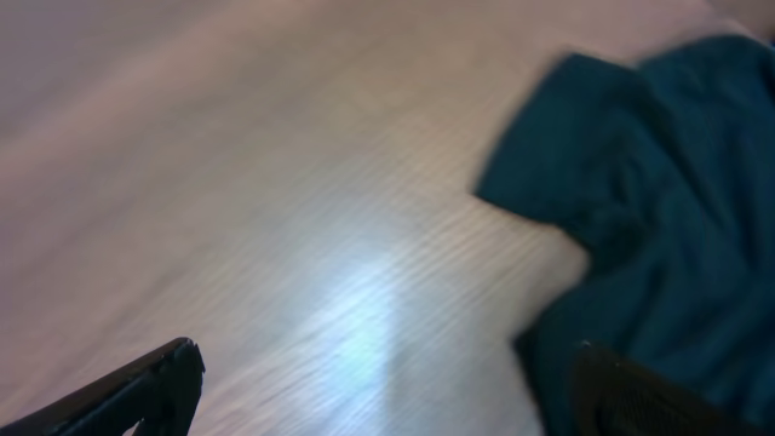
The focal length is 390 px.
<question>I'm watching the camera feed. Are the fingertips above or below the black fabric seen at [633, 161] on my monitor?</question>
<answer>below</answer>
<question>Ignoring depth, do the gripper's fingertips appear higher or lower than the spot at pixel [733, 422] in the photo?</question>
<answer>higher</answer>
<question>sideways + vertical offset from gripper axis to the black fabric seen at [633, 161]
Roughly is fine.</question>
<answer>right by 23 cm / down by 3 cm</answer>
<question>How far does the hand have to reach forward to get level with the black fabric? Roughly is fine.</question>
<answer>27 cm</answer>
